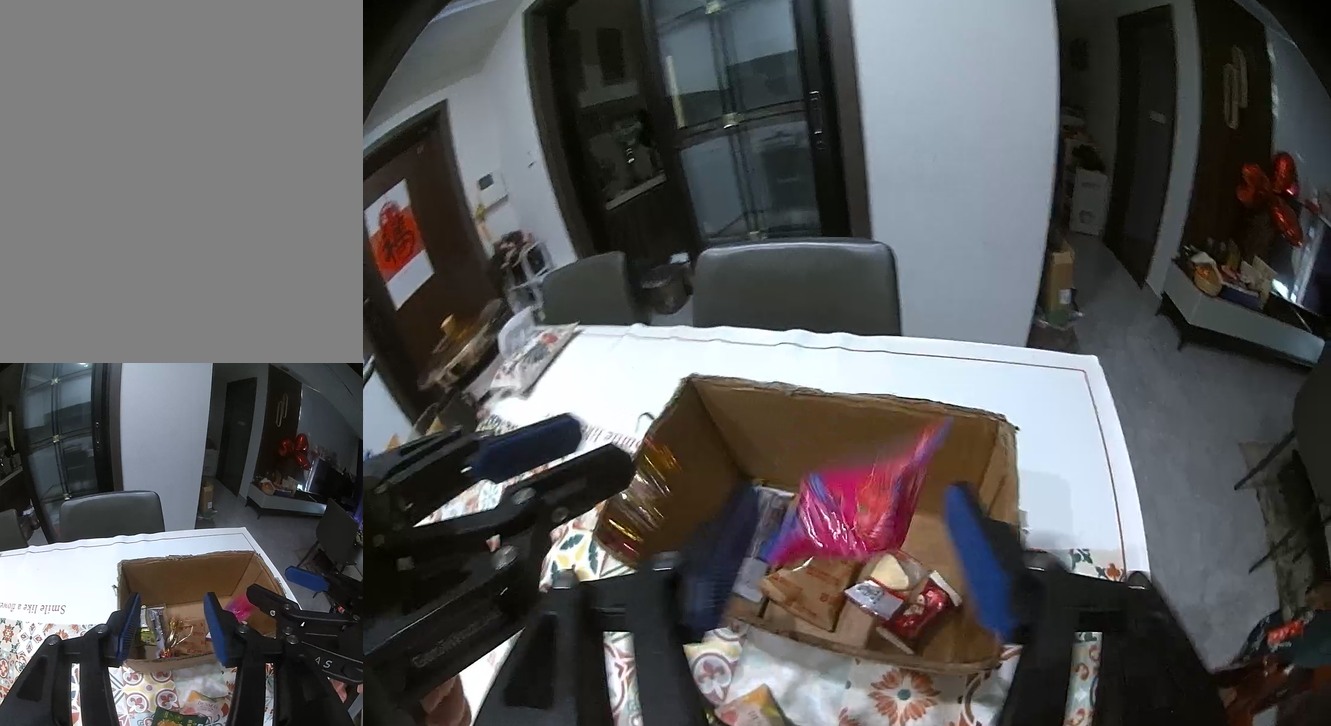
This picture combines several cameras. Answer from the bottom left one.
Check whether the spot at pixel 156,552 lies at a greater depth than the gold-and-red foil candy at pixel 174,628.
Yes.

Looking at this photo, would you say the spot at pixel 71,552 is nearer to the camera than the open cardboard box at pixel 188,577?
No.

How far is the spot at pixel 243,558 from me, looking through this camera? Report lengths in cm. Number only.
28.8

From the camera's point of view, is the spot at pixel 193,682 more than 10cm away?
Yes.

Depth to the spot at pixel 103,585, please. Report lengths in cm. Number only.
37.8

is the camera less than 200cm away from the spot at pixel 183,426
Yes.

